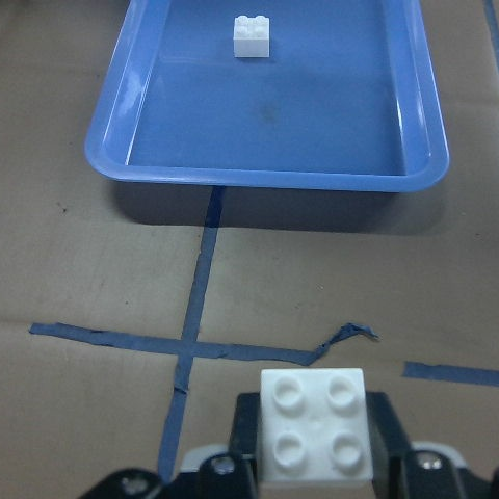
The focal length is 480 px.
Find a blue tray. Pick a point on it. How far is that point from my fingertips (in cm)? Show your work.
Where the fingertips would meet: at (313, 426), depth ≈ 16.0 cm
Blue tray: at (338, 113), depth ≈ 41.3 cm
Forward = object depth - fingertip depth = 41.3 - 16.0 = 25.3 cm
Right of the fingertips ≈ 3.9 cm
Down from the fingertips ≈ -17.4 cm
Distance = √(forward² + right² + down²) = √(25.3² + 3.9² + (-17.4)²) = 31.0 cm
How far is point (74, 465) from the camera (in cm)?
26.6
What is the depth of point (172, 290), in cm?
32.2
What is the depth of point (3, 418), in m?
0.28
